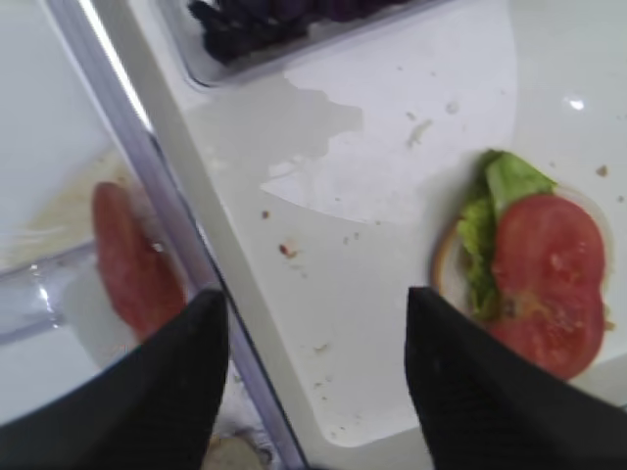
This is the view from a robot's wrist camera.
> How far must I push the gripper forward so the fingertips line up with the red tomato slice @ (550, 257) (cm)?
~8.9 cm.
> Could you tell me how far to the left or right the red tomato slice @ (550, 257) is from the fingers (cm)?
Right: 10.4 cm.
